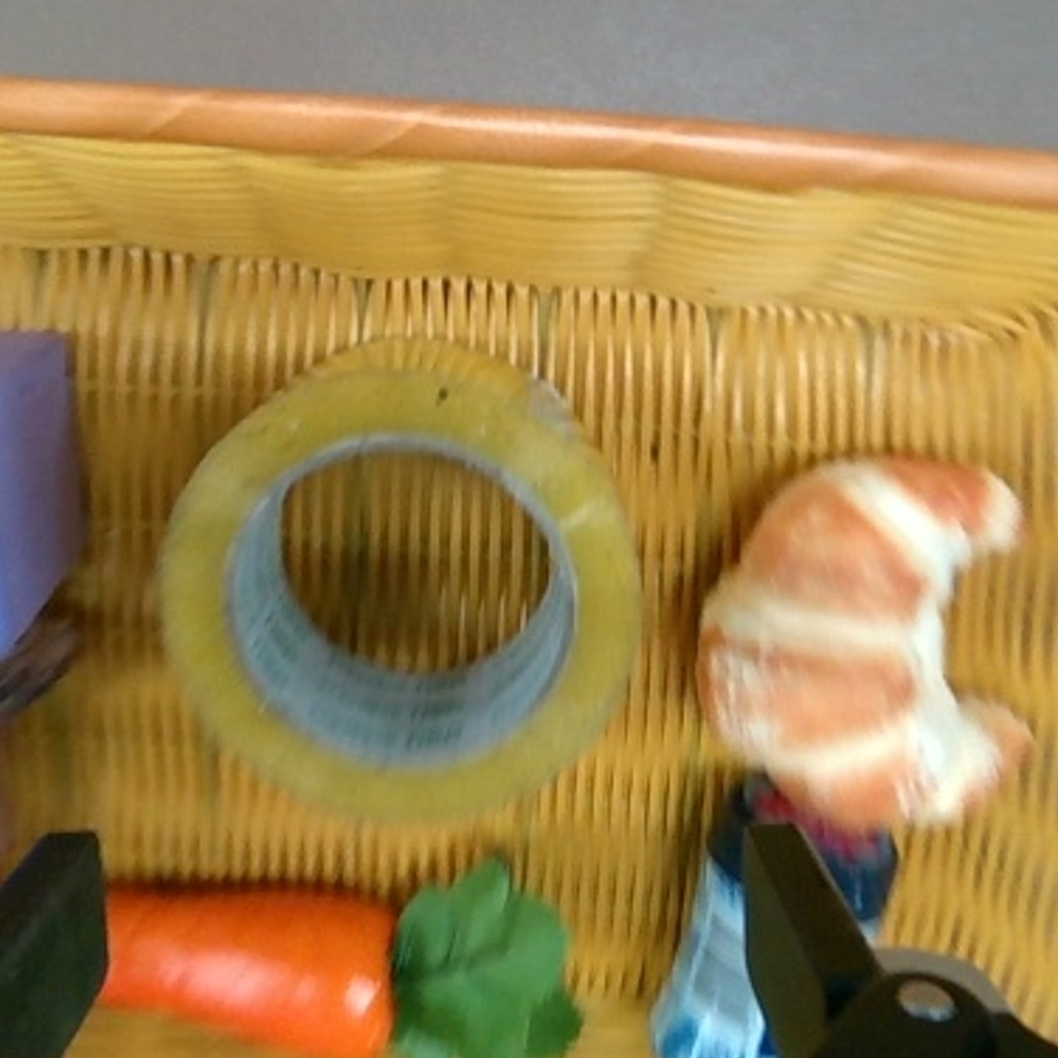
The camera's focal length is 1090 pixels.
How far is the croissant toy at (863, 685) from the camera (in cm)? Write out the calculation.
Real span ≈ 9.0 cm
Edge pixels: (853, 463), (870, 829)
Span in the image = √((870 - 853)² + (829 - 463)²) = 366 px
Depth = focal length · real span / span in the image = 1090 · 9.0 / 366 = 26.8 cm
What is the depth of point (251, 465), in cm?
24.1
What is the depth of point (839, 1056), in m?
0.10
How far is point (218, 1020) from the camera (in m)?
0.30
